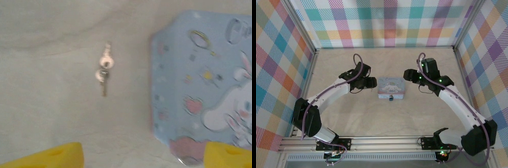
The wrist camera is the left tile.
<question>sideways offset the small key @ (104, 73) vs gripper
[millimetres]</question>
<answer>41 mm to the left</answer>
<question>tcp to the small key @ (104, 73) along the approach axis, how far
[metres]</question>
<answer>0.130 m</answer>
